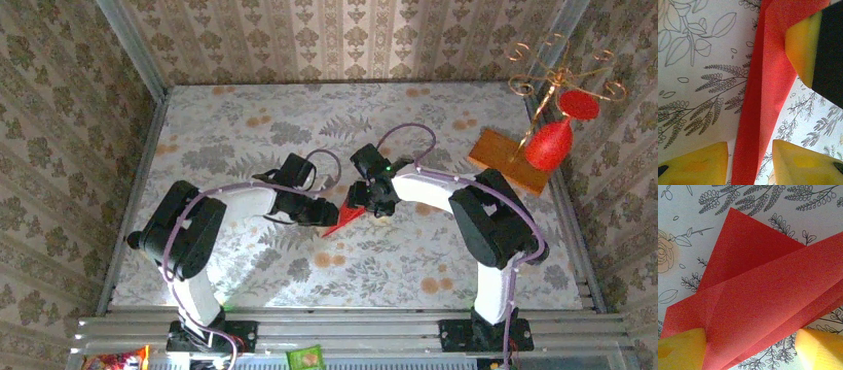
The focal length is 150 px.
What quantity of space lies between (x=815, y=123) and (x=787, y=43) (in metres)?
0.101

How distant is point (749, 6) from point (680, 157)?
0.309ft

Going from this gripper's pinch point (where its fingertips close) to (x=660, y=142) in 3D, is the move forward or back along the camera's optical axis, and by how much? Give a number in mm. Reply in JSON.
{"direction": "back", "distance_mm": 17}

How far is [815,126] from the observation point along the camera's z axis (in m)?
0.162

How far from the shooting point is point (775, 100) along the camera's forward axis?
0.116 m

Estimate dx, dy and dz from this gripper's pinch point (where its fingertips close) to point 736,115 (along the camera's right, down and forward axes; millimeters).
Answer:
(-9, -19, 8)

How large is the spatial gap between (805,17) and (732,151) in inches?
4.48

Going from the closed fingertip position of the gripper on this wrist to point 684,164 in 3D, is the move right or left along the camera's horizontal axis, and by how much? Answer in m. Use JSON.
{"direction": "left", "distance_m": 0.030}

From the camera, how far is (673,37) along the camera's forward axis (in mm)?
73

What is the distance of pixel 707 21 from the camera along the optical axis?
8.1 centimetres

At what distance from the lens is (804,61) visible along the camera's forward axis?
0.246ft

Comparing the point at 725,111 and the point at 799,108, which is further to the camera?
the point at 799,108

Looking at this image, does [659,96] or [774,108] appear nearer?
[659,96]

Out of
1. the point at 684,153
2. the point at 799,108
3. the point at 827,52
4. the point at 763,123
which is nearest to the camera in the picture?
the point at 827,52

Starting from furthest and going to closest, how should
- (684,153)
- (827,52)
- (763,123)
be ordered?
(763,123) > (684,153) > (827,52)

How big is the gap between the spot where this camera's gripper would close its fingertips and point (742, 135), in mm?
13

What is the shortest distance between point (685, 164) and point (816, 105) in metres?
0.135

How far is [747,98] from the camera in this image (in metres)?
0.102

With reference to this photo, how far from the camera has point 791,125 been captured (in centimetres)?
13.8

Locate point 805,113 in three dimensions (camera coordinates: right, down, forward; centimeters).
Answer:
(5.4, 2.0, 14.8)

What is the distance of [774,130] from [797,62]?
0.065m

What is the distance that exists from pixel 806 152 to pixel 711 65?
0.068 meters

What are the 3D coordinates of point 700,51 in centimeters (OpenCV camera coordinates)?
(-2.7, -2.2, 8.1)

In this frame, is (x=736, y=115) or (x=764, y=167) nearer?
(x=736, y=115)

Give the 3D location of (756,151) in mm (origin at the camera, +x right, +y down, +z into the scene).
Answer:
(4, 43, 109)

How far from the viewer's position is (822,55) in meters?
0.066

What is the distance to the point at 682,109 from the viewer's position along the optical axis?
3.17 inches
